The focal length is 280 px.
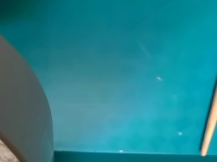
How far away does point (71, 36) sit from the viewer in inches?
7.78

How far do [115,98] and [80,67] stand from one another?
0.037 m

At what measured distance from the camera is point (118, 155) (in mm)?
246

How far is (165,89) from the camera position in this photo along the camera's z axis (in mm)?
221

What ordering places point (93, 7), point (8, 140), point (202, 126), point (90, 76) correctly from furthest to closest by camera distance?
point (202, 126) → point (90, 76) → point (93, 7) → point (8, 140)

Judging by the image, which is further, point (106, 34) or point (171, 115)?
point (171, 115)

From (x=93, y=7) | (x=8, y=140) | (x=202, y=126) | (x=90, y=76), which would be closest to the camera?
(x=8, y=140)

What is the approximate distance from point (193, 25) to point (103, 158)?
12.7 cm

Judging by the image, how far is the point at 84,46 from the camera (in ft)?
0.661

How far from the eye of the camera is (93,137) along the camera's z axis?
0.783 ft

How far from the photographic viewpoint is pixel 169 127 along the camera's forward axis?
23.7cm

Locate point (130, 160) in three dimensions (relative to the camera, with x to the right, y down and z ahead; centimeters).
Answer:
(1.7, 6.8, 24.4)

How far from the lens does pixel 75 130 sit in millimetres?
234

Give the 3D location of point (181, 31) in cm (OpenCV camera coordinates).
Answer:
(4.7, -3.3, 20.2)

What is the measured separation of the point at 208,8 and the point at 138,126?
0.100m

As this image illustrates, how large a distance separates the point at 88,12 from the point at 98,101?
0.229 ft

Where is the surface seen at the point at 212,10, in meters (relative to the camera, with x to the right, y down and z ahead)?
(0.065, -0.045, 0.197)

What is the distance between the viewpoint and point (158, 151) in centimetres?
24.8

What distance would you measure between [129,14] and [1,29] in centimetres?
8.9

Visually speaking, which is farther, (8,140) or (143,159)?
(143,159)

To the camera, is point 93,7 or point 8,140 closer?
point 8,140

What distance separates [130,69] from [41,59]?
0.215 ft

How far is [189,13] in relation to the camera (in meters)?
0.197
